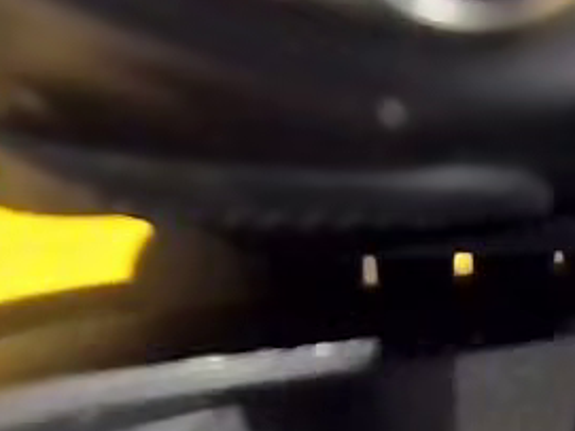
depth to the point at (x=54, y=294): 3 in
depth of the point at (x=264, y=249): 3 in
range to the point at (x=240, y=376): 3 in
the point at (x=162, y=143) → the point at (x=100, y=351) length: 1 in
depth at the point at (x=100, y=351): 3 in
